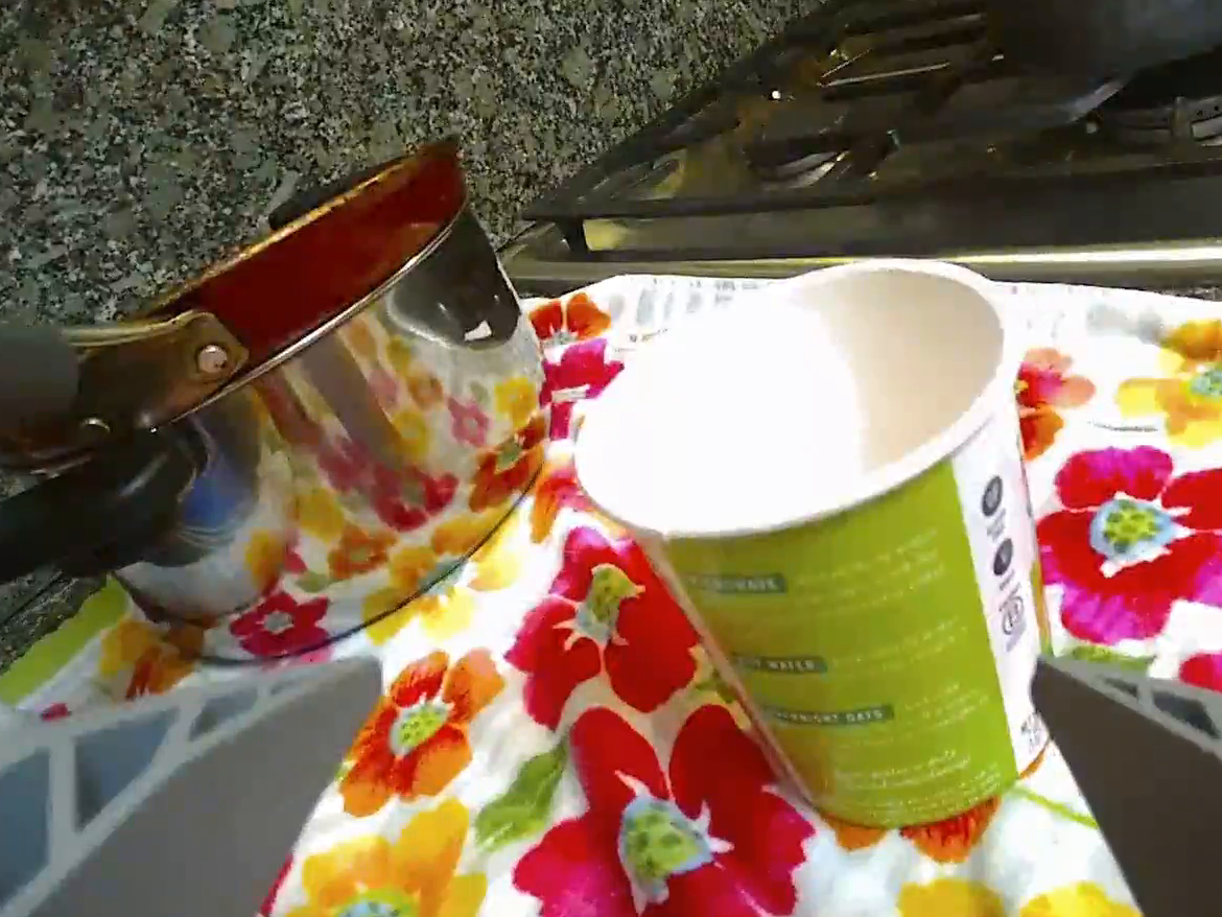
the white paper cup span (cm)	11.4
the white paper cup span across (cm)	6.7
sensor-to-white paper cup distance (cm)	15.7
